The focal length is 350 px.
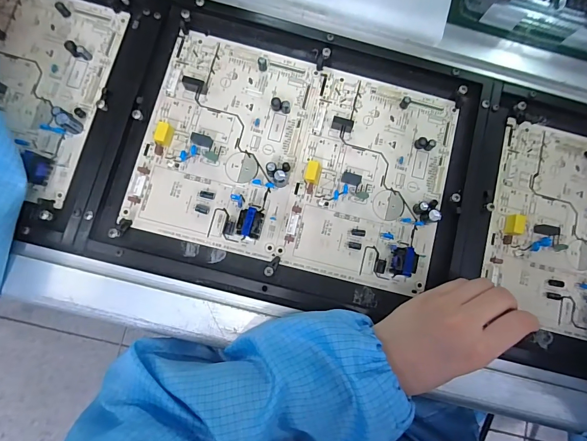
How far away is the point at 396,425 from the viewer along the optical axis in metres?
0.24

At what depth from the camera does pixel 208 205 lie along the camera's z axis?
337 mm

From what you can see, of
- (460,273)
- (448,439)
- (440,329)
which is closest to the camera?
(440,329)

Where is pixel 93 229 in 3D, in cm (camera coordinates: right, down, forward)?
(-17.6, 0.8, 32.7)

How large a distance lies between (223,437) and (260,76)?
312 mm

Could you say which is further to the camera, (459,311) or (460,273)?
(460,273)

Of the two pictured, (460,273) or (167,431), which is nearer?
(167,431)

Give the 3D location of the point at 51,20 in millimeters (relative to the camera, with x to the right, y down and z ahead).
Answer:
(-231, -193, 358)

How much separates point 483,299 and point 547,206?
0.515 feet

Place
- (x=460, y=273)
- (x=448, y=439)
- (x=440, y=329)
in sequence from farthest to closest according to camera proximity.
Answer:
(x=448, y=439), (x=460, y=273), (x=440, y=329)

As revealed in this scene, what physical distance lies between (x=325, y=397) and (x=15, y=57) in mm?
413

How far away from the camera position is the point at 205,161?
13.49 inches

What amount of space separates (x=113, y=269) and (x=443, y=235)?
304mm

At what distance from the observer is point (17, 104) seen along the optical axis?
1.141ft

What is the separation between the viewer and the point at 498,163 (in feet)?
1.13

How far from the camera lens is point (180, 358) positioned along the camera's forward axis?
0.33 meters

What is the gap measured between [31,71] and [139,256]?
0.20 metres

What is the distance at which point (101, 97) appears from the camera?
0.34 meters

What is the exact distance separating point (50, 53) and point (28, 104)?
53 mm

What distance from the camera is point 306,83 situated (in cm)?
35.4

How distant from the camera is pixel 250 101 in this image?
351 millimetres

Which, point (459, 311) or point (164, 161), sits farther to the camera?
point (164, 161)

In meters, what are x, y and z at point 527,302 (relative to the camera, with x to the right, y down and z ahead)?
(0.223, 0.077, 0.322)
